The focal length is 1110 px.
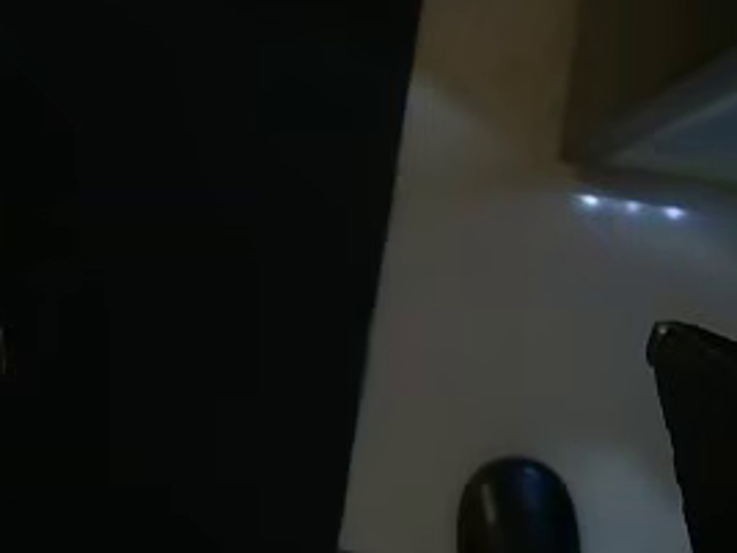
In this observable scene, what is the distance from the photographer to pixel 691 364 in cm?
10.9

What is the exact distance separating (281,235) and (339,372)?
8.6 centimetres

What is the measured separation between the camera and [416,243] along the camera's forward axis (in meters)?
0.647

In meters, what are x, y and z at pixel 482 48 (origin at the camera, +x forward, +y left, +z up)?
(0.655, -0.066, 0.134)

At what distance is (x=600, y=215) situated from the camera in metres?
0.649

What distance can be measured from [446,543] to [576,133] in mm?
241

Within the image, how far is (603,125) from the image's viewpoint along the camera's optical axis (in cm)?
55.0

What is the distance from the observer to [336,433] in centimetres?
64.0

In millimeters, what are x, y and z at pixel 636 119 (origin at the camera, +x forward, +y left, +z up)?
(499, -117, 69)

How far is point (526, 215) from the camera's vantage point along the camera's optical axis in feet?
2.128

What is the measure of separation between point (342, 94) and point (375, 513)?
0.796ft

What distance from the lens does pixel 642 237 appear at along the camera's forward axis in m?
0.649

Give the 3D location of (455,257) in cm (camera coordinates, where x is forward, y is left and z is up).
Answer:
(64.7, -4.9, 1.2)

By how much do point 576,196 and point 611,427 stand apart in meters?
0.133

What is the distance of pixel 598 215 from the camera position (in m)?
0.649

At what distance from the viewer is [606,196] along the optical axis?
650mm
